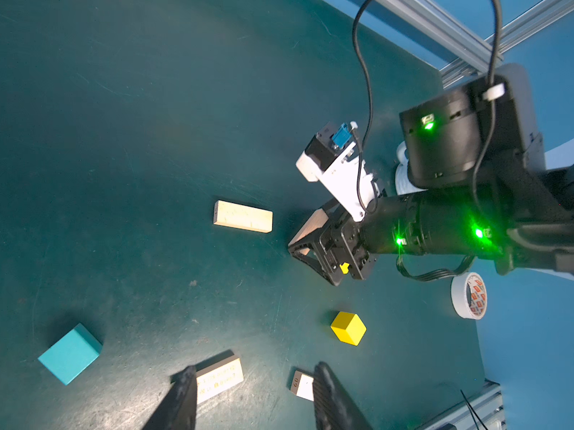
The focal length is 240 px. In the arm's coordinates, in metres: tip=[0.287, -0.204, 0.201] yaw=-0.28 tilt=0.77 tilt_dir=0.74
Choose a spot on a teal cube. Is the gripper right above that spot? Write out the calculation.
Teal cube: pixel (67, 359)
Where the gripper would land: (172, 316)
Gap right in the picture: about -0.084 m
Gap up in the picture: about -0.022 m
Picture right, in the arm's axes = (cos(yaw), sin(yaw)) = (cos(-0.28), sin(-0.28)) = (0.961, -0.276)
Picture up, in the arm's axes = (-sin(yaw), cos(yaw)) = (0.276, 0.961)
Move = gap right * picture right + gap up * picture up = -0.084 * (0.961, -0.276) + (-0.022) * (0.276, 0.961) = (-0.087, 0.002) m
Target = tip + move = (0.287, -0.204) + (-0.087, 0.002) = (0.200, -0.202) m
Length of the move = sqrt((-0.087)^2 + 0.002^2) = 0.087 m
Lined up (within 0.02 m)? 0.087 >= 0.02, so no
